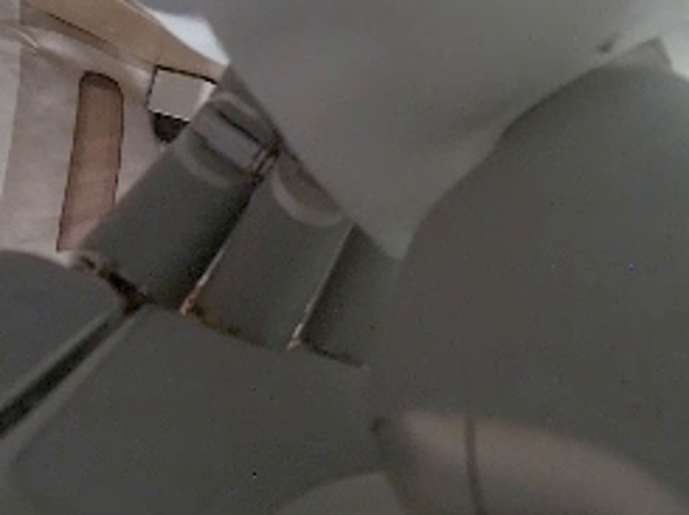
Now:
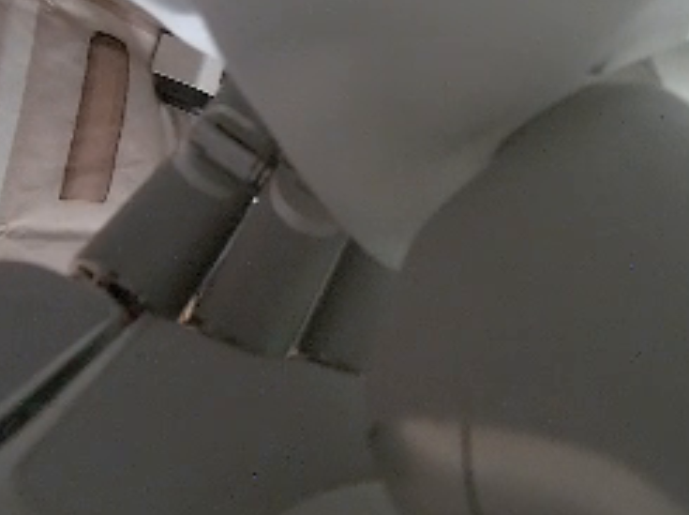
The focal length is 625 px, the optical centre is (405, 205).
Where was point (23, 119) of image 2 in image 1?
[13, 168]
